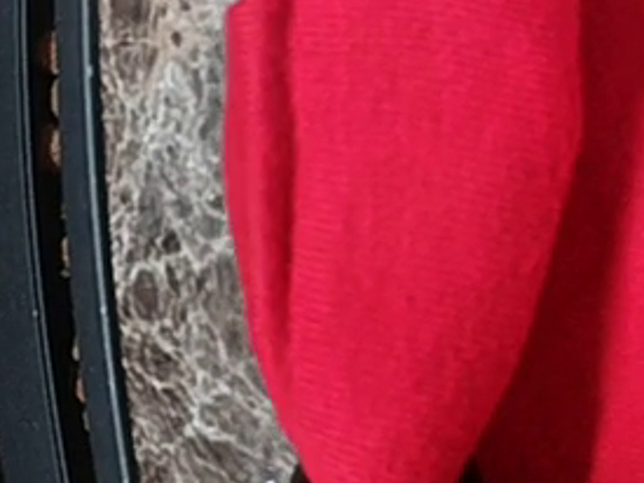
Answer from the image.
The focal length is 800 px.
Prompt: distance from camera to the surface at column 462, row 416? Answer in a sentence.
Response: I'd say 6.9 centimeters.

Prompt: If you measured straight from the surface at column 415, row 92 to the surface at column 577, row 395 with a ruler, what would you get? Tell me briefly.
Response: Estimated: 3.5 centimeters.

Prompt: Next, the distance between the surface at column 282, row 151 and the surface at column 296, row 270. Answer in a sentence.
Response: That's roughly 1.1 centimeters.

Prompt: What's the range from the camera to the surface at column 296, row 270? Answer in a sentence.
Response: Its depth is about 7.1 centimeters.

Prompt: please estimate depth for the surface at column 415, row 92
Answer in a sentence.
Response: Its depth is about 6.7 centimeters.

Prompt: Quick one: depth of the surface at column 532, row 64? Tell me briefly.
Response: Close to 6.6 centimeters.

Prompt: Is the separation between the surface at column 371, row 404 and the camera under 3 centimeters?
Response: No

